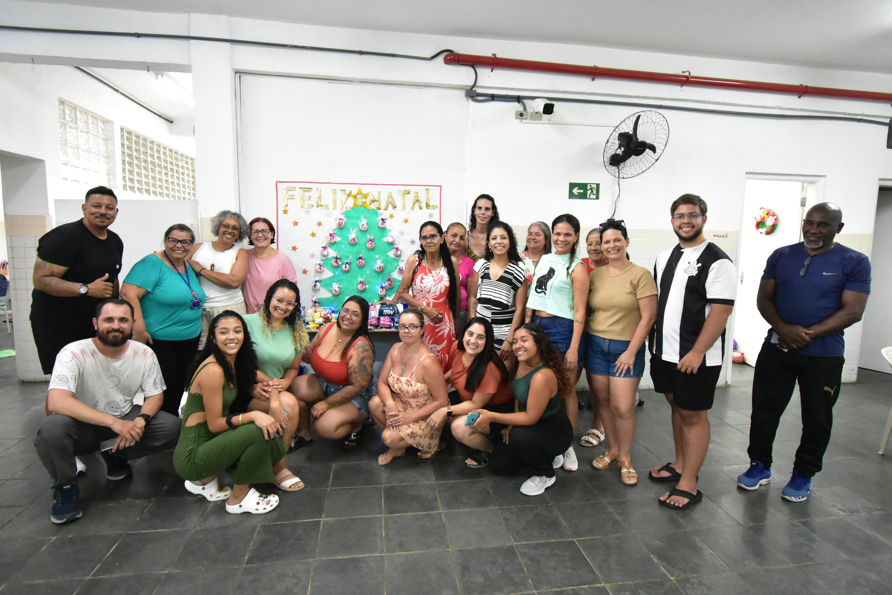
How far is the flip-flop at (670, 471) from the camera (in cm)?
295.1
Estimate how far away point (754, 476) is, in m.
2.800
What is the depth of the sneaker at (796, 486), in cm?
279.0
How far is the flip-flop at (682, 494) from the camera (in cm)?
264.4
